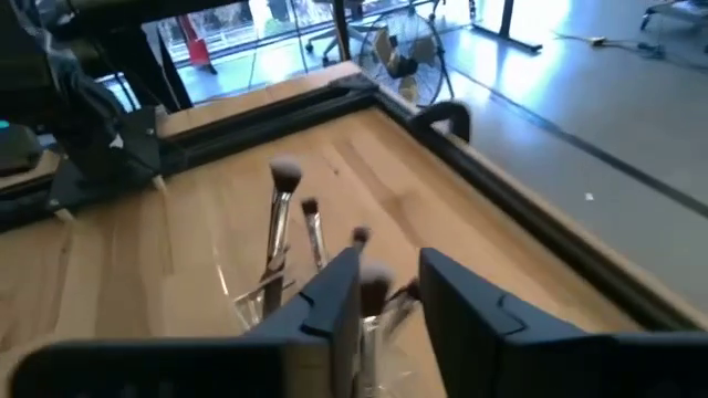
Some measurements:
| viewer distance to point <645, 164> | 1.638 meters. |
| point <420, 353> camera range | 0.255 meters. |
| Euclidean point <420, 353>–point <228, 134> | 0.382 meters. |
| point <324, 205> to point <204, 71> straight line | 2.994 meters. |
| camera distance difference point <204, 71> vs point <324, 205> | 2.519 meters. |
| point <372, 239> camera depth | 0.340 meters. |
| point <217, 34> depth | 3.159 meters. |
